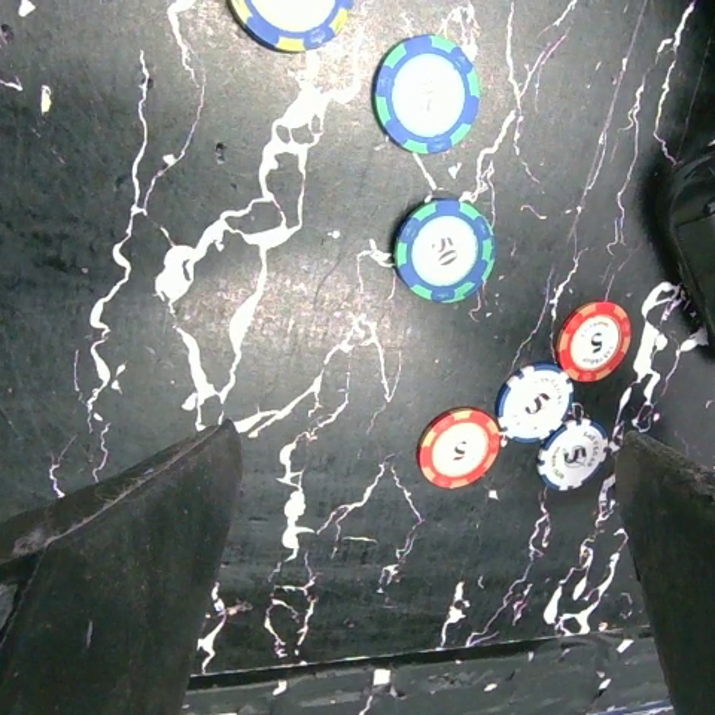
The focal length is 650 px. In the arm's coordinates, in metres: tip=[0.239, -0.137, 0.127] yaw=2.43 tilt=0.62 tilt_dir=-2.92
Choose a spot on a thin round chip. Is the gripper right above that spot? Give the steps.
Thin round chip: pixel (425, 78)
Going straight down, the gripper lands at: (311, 306)
Offset right in the picture: about 0.045 m
Offset up in the picture: about 0.080 m
Picture right, in the arm's axes = (cos(yaw), sin(yaw)) = (cos(2.43), sin(2.43)) = (-0.757, 0.653)
Picture up, in the arm's axes = (-sin(yaw), cos(yaw)) = (-0.653, -0.757)
Move = offset right * picture right + offset up * picture up = 0.045 * (-0.757, 0.653) + 0.080 * (-0.653, -0.757) = (-0.086, -0.031) m
Goal = tip + move = (0.239, -0.137) + (-0.086, -0.031) = (0.153, -0.168) m
Distance to move = sqrt((-0.086)^2 + (-0.031)^2) = 0.091 m
Lined up (within 0.02 m)? 0.091 >= 0.02, so no
